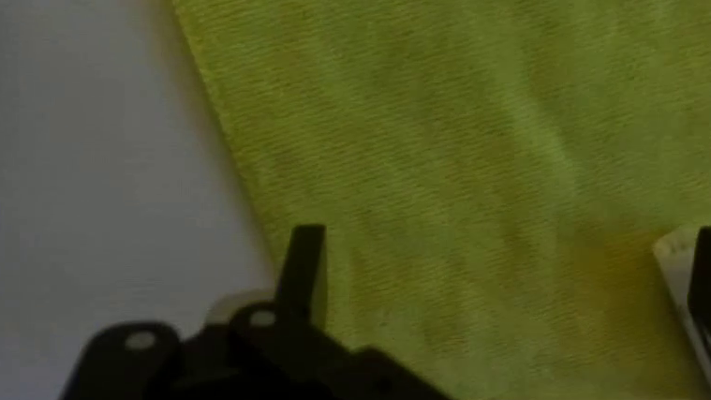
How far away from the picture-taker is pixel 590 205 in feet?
0.719

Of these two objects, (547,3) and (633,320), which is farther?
(633,320)

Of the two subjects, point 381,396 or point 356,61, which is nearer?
point 381,396

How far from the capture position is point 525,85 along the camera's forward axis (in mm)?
206

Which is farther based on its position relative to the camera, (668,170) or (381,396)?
(668,170)

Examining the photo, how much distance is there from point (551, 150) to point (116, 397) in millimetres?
154

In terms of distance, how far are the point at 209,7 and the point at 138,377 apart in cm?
12.7

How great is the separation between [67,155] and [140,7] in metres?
0.050

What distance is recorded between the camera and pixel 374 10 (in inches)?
7.86

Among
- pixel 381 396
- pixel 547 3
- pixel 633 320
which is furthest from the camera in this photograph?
pixel 633 320

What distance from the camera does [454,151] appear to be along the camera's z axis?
0.211 metres

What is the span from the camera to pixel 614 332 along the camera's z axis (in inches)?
9.12

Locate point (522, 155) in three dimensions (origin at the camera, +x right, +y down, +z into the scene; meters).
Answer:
(0.052, -0.014, 0.212)

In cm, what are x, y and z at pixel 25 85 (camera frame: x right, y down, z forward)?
(-9.7, -3.4, 20.4)

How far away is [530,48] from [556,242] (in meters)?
0.064

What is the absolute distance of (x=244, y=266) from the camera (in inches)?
8.75

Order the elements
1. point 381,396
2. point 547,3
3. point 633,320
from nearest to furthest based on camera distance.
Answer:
1. point 381,396
2. point 547,3
3. point 633,320

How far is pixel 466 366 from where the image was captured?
0.235 metres

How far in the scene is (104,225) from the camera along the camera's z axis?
217mm

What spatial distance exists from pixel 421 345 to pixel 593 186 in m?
0.077

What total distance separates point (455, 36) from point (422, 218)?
0.190 ft

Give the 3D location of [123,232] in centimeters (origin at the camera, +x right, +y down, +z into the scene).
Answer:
(-7.2, 1.0, 21.8)

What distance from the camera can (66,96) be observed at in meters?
0.205
